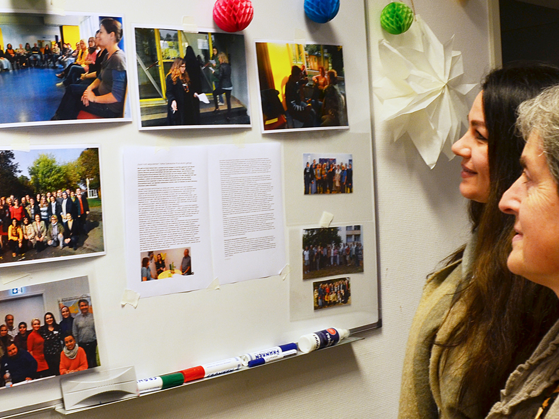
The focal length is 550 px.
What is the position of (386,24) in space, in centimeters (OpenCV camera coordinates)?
(26, -44, 132)

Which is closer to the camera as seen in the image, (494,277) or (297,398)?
(494,277)

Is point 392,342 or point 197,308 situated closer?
point 197,308

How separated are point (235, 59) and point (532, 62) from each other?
57cm

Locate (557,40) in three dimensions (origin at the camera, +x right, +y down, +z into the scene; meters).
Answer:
(1.12, -0.68, 2.17)

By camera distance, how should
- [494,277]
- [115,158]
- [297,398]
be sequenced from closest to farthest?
[494,277] → [115,158] → [297,398]

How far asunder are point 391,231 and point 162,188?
2.06 feet

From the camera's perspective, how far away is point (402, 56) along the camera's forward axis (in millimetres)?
1330

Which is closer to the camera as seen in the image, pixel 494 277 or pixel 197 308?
pixel 494 277

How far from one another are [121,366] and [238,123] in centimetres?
52

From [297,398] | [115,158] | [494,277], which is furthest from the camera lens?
[297,398]

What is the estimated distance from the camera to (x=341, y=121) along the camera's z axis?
129cm

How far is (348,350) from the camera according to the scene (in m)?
1.35

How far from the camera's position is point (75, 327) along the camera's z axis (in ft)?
3.21

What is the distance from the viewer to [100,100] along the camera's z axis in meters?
0.99

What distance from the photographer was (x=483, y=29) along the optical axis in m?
1.63

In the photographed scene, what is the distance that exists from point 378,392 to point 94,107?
3.17 ft

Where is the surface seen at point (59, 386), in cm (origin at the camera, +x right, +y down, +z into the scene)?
(-38, 30, 97)

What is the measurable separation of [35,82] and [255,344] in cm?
65

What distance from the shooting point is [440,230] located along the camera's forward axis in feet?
5.03

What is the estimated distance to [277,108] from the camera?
119 centimetres

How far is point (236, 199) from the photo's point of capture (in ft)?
3.74

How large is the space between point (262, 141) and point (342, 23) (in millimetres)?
365
